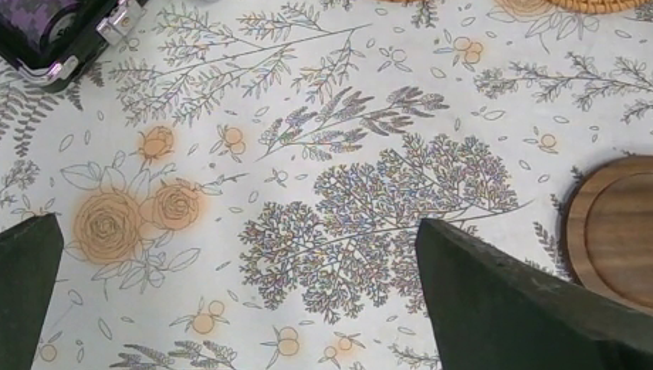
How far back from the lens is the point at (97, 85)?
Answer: about 35.1 centimeters
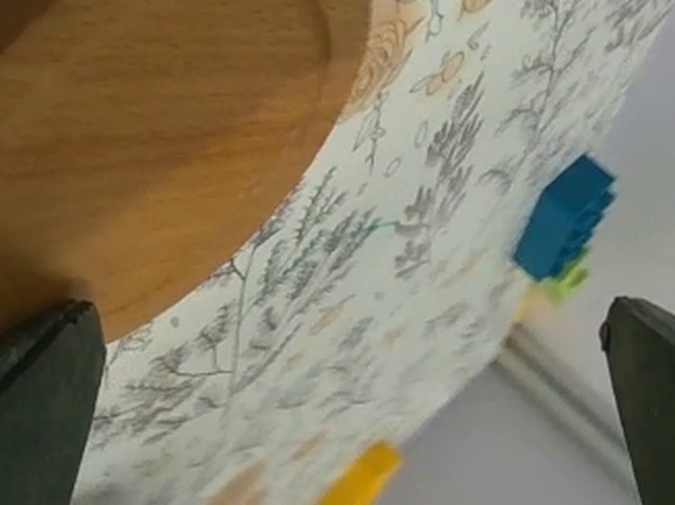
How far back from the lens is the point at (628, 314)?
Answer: about 13.7 centimeters
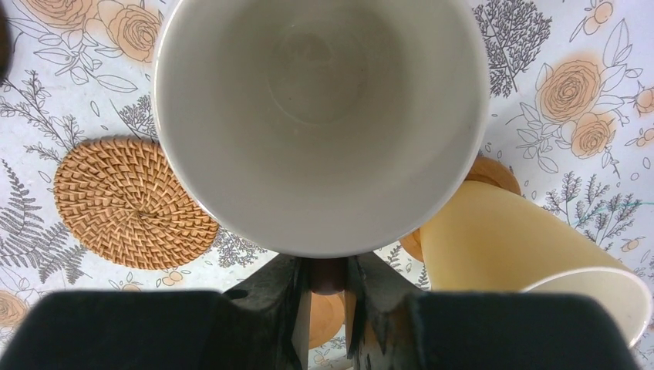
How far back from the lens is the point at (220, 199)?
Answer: about 9.0 centimeters
